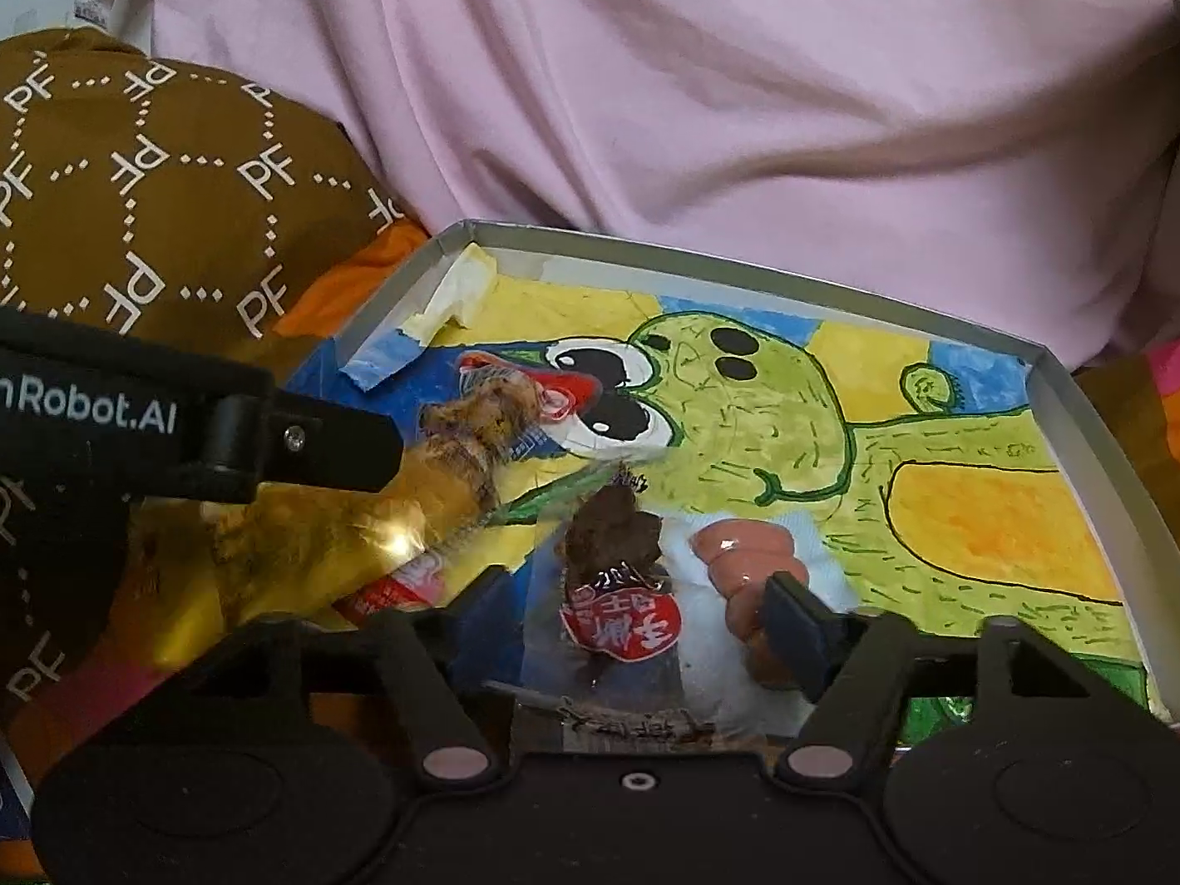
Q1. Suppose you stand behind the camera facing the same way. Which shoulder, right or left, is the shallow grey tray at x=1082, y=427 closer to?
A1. right

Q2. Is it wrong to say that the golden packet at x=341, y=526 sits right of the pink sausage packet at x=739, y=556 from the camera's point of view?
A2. yes

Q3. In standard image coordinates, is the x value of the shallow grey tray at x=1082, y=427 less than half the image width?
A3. no

